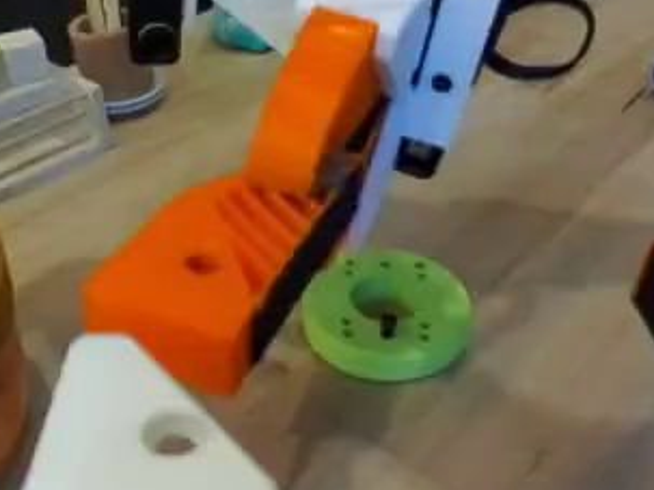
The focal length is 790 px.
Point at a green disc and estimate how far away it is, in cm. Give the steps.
Pixel: (385, 303)
Endpoints: (303, 316), (469, 316)
Size in pixels = 469 - 303 = 166 px
Actual size ~ 8.5 cm
Distance = focal length * actual size / size in pixels = 790 * 8.5 / 166 = 40.5 cm
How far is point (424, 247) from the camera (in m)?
0.480
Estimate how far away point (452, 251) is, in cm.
47.5
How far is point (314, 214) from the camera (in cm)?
20.4
